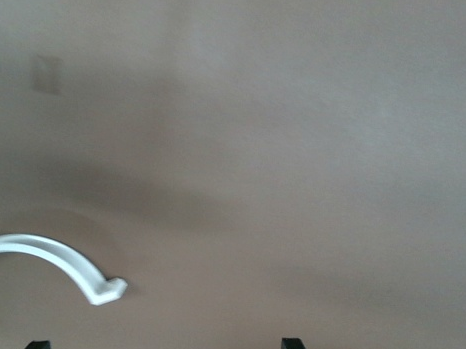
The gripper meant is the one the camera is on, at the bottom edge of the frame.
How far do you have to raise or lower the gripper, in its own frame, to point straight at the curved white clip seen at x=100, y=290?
Shift 37 millimeters down.

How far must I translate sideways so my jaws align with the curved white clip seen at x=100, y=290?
That's 75 millimeters to the left.

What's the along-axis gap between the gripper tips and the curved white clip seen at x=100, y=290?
187 millimeters ahead.

